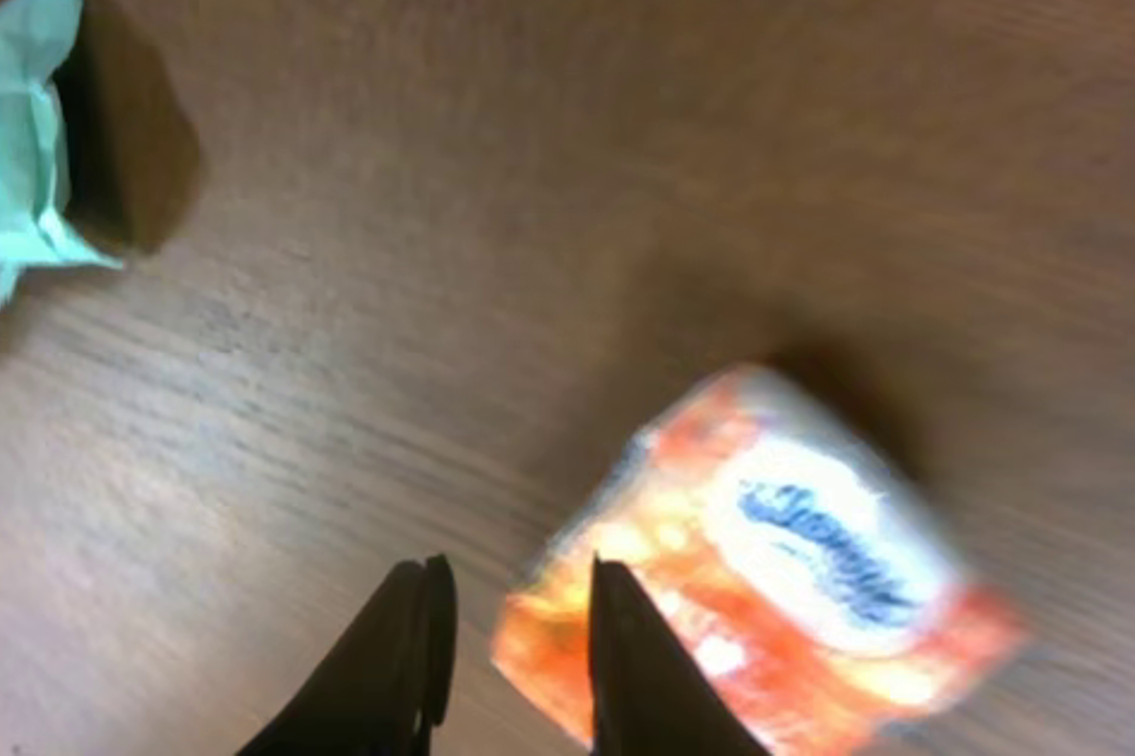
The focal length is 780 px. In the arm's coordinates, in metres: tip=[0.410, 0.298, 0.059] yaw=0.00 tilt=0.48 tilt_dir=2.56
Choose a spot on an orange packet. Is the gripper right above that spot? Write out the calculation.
Orange packet: at (838, 622)
Going straight down, the gripper lands at: (598, 488)
Offset right in the image ≈ 0.039 m
Offset up in the image ≈ -0.014 m
Image right, in the arm's axes = (cos(yaw), sin(yaw)) = (cos(0.00), sin(0.00)) = (1.000, 0.000)
Image up, in the arm's axes = (-sin(yaw), cos(yaw)) = (0.000, 1.000)
Move = offset right × image right + offset up × image up = 0.039 × (1.000, 0.000) + (-0.014) × (0.000, 1.000) = (0.039, -0.014) m
Goal = tip + move = (0.410, 0.298) + (0.039, -0.014) = (0.449, 0.284) m
Length of the move = √(0.039² + (-0.014)²) = 0.041 m
Lined up (within 0.02 m)? 0.041 ≥ 0.02, so no
